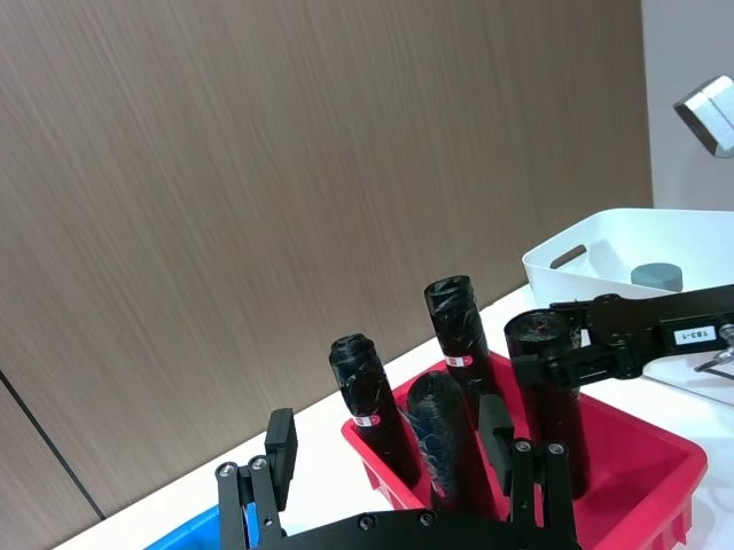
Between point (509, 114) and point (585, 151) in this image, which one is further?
point (585, 151)

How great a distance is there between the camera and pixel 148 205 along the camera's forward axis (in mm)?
480

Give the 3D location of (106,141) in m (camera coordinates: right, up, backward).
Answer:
(-0.265, 0.128, -0.452)

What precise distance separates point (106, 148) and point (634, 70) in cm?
80.9

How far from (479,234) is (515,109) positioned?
0.19 meters

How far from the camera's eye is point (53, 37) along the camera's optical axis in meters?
0.42

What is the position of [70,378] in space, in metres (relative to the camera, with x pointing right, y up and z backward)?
(-0.319, -0.118, -0.478)

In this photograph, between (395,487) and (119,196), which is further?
(119,196)

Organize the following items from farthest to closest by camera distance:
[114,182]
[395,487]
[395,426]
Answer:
[114,182]
[395,426]
[395,487]

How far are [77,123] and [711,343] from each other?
555 mm

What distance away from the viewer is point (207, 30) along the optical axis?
0.47 meters

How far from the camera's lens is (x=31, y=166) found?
1.407 feet

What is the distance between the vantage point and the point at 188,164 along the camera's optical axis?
19.26 inches

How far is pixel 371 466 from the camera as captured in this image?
1.250 ft

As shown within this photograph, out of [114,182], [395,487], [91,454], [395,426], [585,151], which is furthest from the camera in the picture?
[585,151]

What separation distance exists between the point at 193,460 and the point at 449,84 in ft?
1.93

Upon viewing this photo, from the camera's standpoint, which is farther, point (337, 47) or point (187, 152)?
point (337, 47)

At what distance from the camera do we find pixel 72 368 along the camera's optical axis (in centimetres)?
47.7

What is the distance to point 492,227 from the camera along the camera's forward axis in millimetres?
691

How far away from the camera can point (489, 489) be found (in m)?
0.32

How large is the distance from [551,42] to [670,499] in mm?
626

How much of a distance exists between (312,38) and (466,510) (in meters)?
0.50

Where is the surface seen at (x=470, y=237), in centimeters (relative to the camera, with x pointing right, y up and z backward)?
(15.2, 4.6, -67.6)
